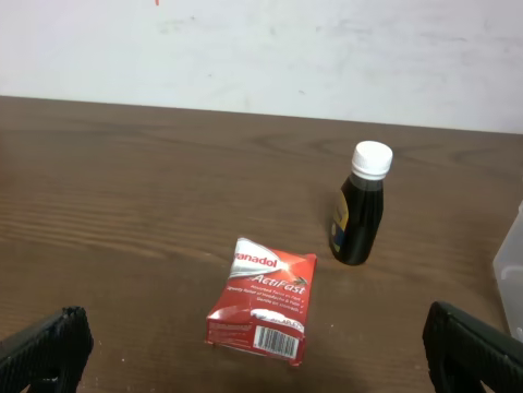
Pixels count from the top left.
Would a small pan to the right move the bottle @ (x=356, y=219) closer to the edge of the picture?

No.

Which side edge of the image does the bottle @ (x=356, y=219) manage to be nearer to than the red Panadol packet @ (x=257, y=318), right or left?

Right.

